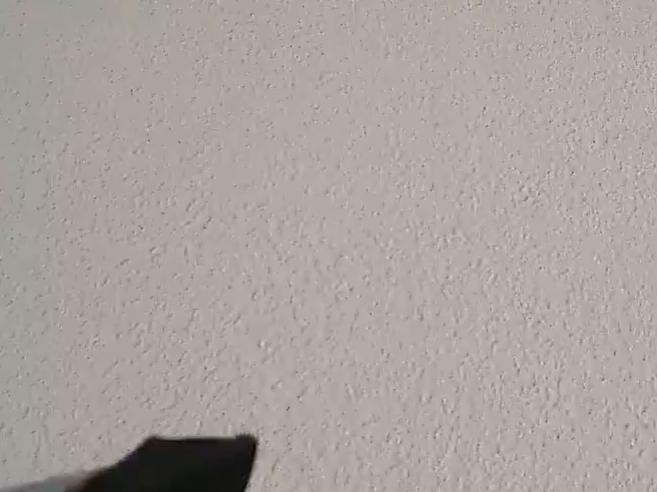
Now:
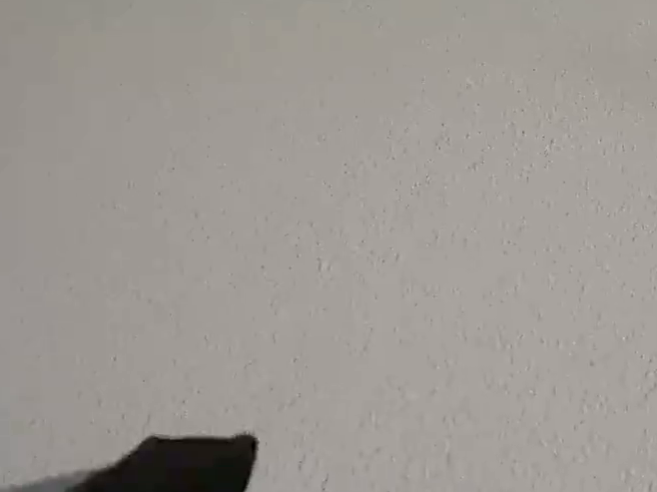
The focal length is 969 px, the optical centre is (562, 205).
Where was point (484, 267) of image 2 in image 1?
[401, 87]
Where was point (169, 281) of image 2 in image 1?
[114, 52]
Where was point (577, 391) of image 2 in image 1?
[456, 201]
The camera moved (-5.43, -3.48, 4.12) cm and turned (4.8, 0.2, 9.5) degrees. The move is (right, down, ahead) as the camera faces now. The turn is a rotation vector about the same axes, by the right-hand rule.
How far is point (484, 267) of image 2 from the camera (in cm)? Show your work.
In image 1: (401, 87)
Lens distortion: small
With the camera's turn undone = (401, 87) rotated by (-4.8, -0.2, -9.5) degrees = (388, 197)
Parallax in x = 388 − 484 = -96 px
Pixels from centre = 388 − 562 = -174 px
Depth = (focal length × move right − pixels from centre × move ahead) ÷ parallax = (969 × (-5.43) − (-174) × 4.12) ÷ (-96) = (-5261.67 − (-716.88)) ÷ (-96) = -4544.79 ÷ (-96) = 47.3 cm
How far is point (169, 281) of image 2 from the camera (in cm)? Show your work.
In image 1: (114, 52)
Lens distortion: too large to triangulate
Depth by eye ≈ 44.9 cm
